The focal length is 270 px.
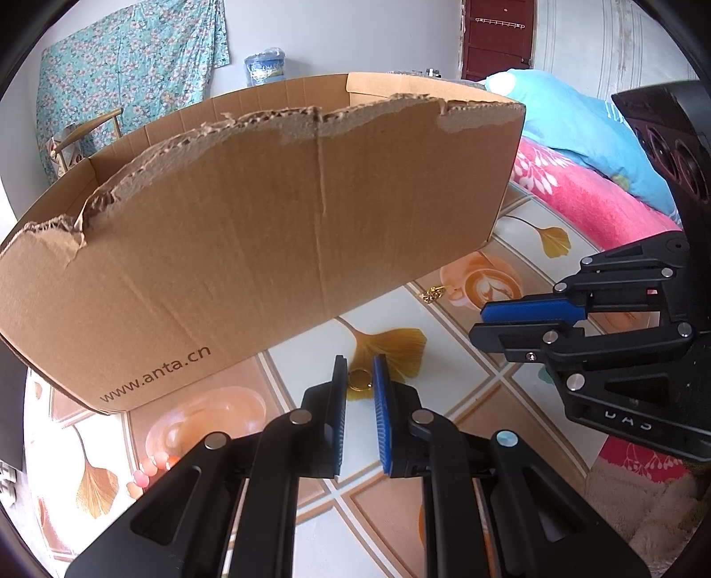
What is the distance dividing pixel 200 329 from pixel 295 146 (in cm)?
8.2

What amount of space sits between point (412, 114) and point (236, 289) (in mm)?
96

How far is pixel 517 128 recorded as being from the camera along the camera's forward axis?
117 millimetres

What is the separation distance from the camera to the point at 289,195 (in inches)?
3.33

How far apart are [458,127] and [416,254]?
7.4 cm

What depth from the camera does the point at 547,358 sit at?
88 millimetres

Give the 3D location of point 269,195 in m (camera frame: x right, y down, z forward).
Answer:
(-0.028, -0.033, 0.081)

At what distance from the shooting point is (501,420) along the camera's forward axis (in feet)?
0.356

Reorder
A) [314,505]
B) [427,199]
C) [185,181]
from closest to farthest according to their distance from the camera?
[185,181]
[314,505]
[427,199]

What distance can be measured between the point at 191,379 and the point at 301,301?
73mm

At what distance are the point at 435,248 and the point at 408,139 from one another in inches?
3.01

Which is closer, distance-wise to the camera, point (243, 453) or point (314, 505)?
point (243, 453)

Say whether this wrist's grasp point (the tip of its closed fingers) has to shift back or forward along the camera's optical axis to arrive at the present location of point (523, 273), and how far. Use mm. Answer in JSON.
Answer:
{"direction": "forward", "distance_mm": 43}

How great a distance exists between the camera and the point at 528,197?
23.4cm

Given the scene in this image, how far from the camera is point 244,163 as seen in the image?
0.068 m

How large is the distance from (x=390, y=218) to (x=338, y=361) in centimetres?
6.7

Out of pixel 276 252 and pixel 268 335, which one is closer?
pixel 276 252

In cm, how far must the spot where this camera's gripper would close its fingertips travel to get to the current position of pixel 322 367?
1.6

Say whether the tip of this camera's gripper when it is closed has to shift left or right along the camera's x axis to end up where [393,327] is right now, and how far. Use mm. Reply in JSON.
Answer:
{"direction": "right", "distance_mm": 20}

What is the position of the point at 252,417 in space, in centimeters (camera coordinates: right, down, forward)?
(-4.9, 5.6, 11.4)

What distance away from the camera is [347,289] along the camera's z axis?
0.455 feet

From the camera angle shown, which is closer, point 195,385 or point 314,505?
point 314,505

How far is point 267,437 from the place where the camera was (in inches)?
2.62

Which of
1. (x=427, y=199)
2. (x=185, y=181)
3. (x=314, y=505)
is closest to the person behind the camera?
(x=185, y=181)

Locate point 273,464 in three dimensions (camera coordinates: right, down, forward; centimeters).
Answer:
(-2.0, 4.1, 5.7)

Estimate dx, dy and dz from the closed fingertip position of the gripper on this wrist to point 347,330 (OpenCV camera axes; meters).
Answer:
(-0.004, -0.018, 0.016)

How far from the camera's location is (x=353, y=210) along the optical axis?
104 millimetres
